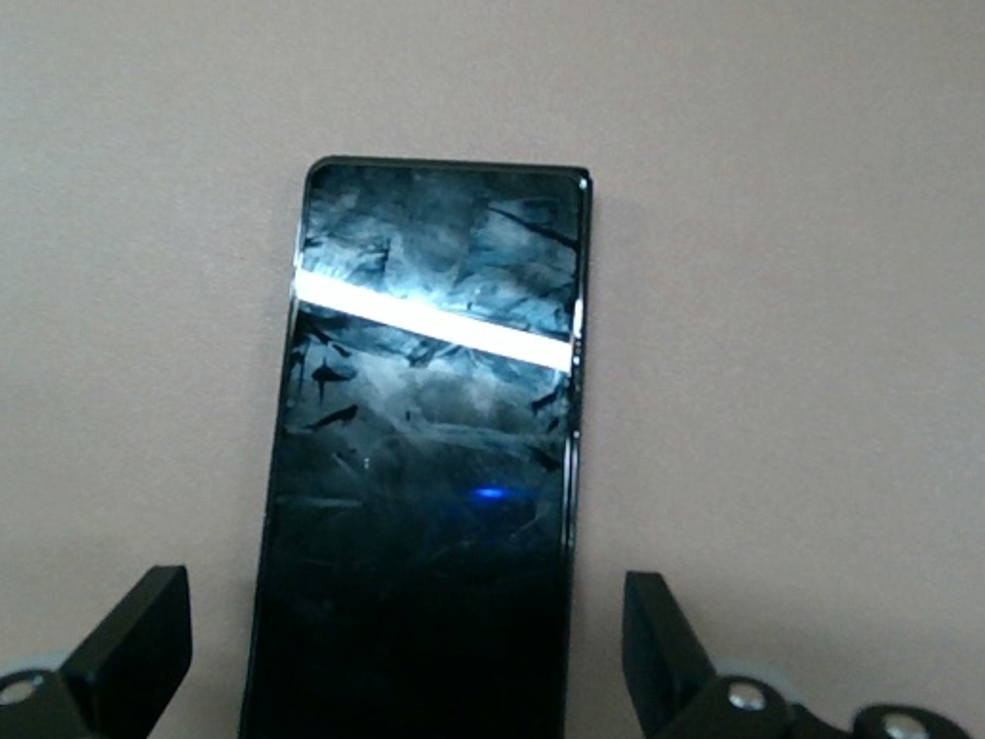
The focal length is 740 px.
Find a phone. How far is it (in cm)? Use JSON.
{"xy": [408, 642], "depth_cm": 16.2}
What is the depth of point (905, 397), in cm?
17.9
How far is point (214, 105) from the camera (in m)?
0.201
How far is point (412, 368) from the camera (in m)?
0.172
